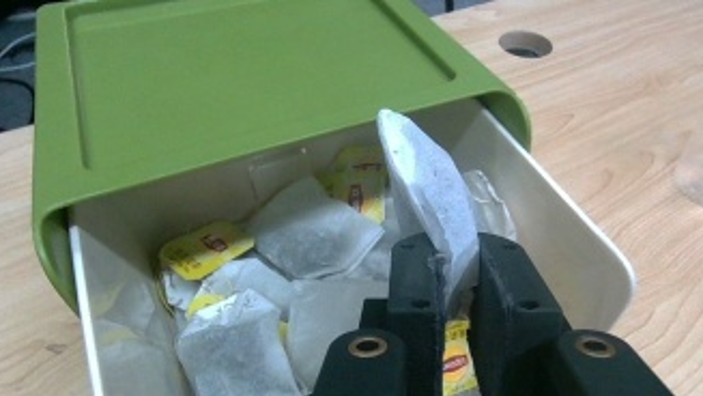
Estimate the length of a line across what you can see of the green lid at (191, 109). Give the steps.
Real size ~ 13.8 cm
Edges: (36, 165), (433, 23)
Size in pixels = sqrt((433 - 36)**2 + (165 - 23)**2) = 422 px
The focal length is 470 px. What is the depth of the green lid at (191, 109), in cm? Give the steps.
Depth = focal length * real size / size in pixels = 470 * 13.8 / 422 = 15.4 cm
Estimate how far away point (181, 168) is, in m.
0.13
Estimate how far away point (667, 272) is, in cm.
27.3
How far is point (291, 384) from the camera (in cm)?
15.9
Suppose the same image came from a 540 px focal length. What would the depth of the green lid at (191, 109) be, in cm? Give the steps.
Depth = focal length * real size / size in pixels = 540 * 13.8 / 422 = 17.7 cm
